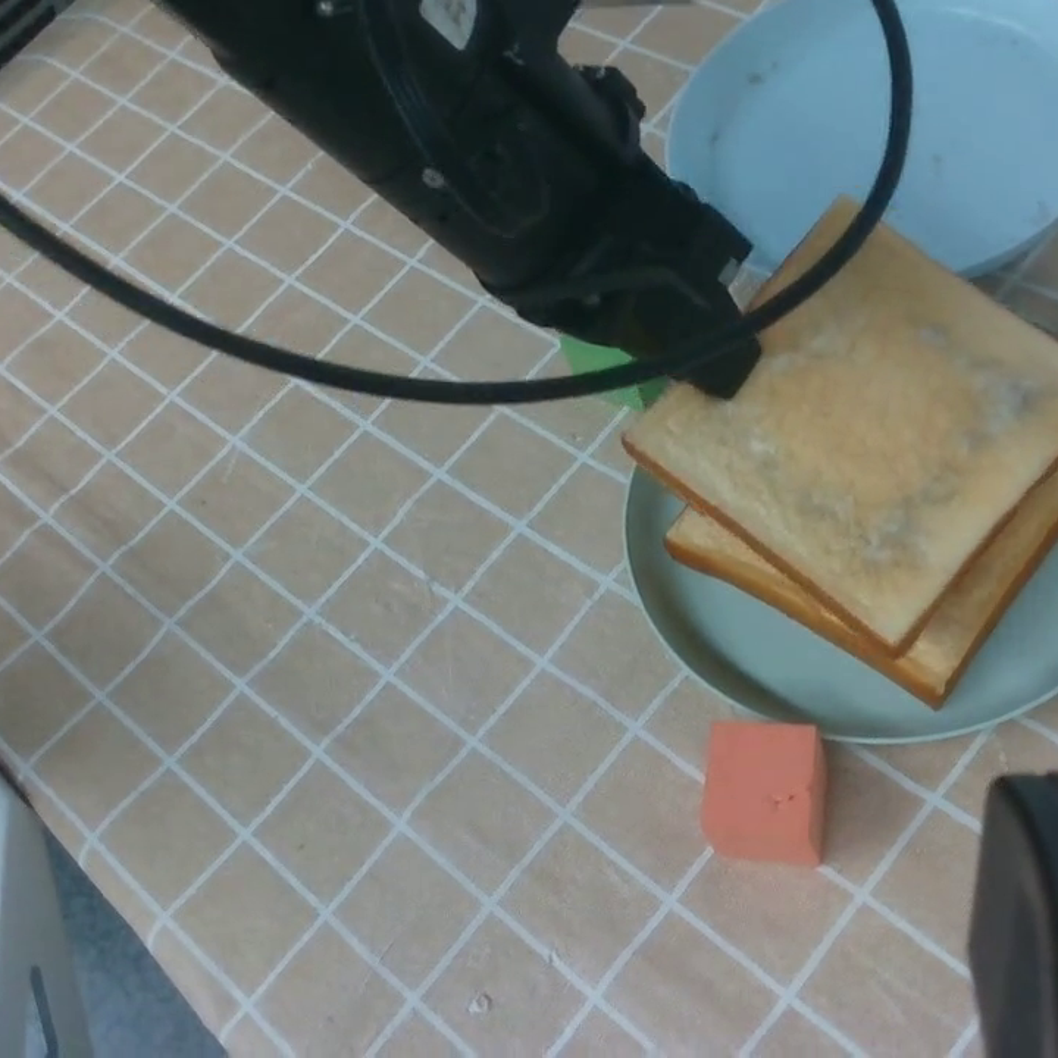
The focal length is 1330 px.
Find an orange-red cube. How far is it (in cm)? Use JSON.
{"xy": [764, 783], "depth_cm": 42.0}
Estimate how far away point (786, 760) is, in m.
0.421
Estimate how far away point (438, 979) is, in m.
0.451
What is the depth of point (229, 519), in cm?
57.9
